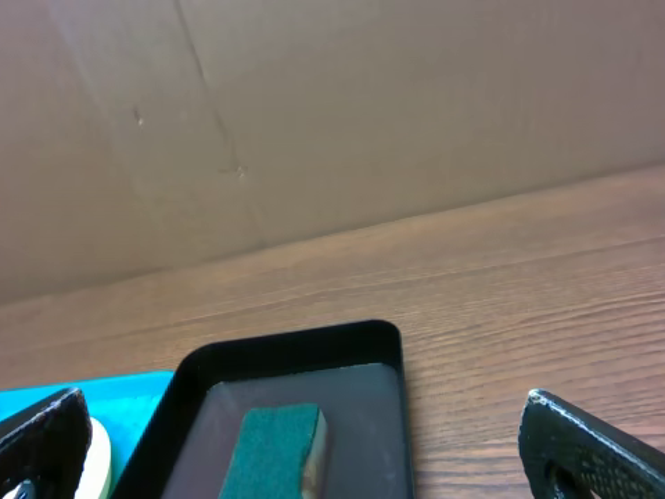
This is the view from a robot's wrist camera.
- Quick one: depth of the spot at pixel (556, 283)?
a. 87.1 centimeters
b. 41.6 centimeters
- b
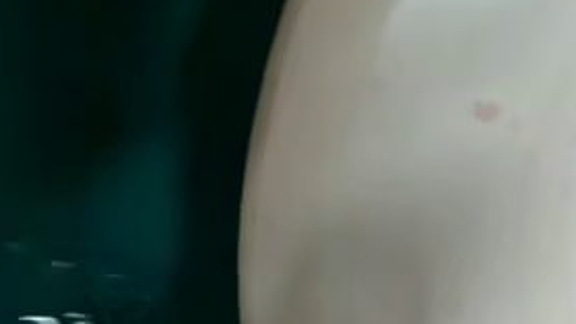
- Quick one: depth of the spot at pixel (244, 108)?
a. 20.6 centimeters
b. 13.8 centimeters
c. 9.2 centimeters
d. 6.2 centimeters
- c
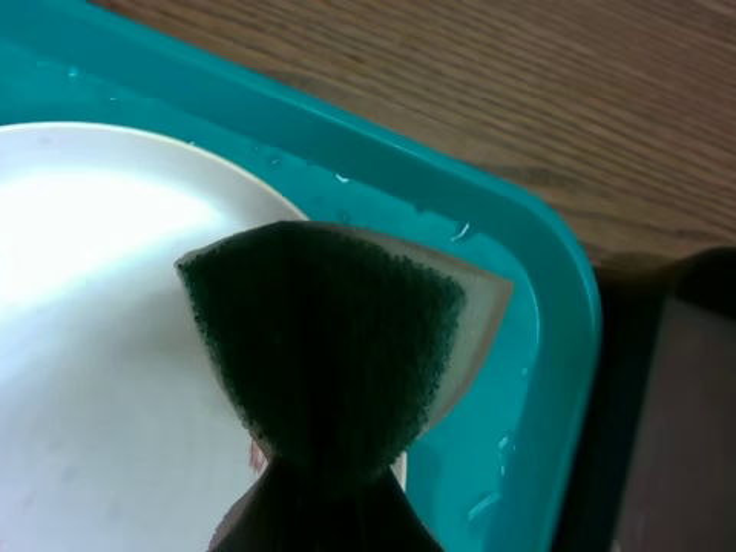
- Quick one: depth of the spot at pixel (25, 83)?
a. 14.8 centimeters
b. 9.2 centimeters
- a
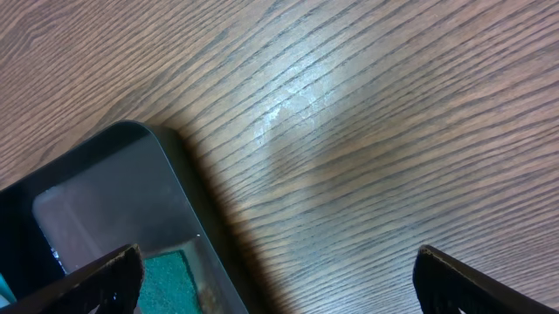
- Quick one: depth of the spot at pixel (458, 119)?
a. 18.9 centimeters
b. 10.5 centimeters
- a
